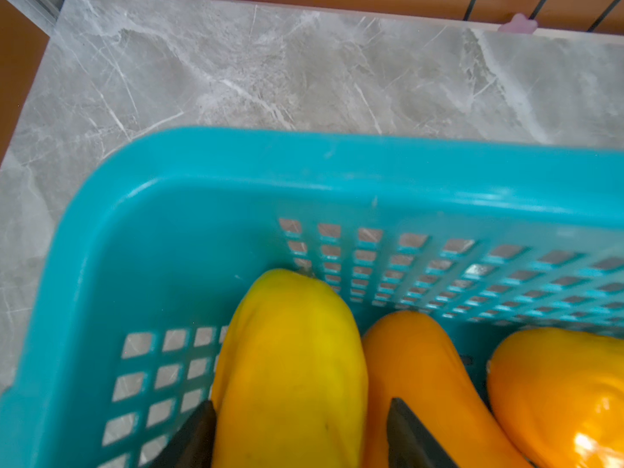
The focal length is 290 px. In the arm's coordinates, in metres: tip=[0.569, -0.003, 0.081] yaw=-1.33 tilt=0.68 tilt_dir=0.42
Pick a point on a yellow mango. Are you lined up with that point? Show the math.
Yellow mango: at (288, 379)
Going straight down, the gripper lands at: (304, 414)
Gap right in the image ≈ 0.000 m
Gap up in the image ≈ 0.016 m
Image right, in the arm's axes = (cos(yaw), sin(yaw)) = (cos(-1.33), sin(-1.33)) = (0.238, -0.971)
Image up, in the arm's axes = (-sin(yaw), cos(yaw)) = (0.971, 0.238)
Move = gap right × image right + gap up × image up = 0.000 × (0.238, -0.971) + 0.016 × (0.971, 0.238) = (0.016, 0.004) m
Goal = tip + move = (0.569, -0.003) + (0.016, 0.004) = (0.585, 0.001) m
Length of the move = √(0.016² + 0.004²) = 0.016 m
Lined up (within 0.02 m)? 0.016 < 0.02, so yes
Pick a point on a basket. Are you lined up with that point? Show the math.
Basket: at (347, 169)
Going straight down, the gripper lands at: (304, 414)
Gap right in the image ≈ 0.016 m
Gap up in the image ≈ 0.057 m
Image right, in the arm's axes = (cos(yaw), sin(yaw)) = (cos(-1.33), sin(-1.33)) = (0.238, -0.971)
Image up, in the arm's axes = (-sin(yaw), cos(yaw)) = (0.971, 0.238)
Move = gap right × image right + gap up × image up = 0.016 × (0.238, -0.971) + 0.057 × (0.971, 0.238) = (0.059, -0.002) m
Goal = tip + move = (0.569, -0.003) + (0.059, -0.002) = (0.628, -0.005) m
Length of the move = √(0.059² + (-0.002)²) = 0.059 m
Lined up (within 0.02 m)? 0.059 ≥ 0.02, so no
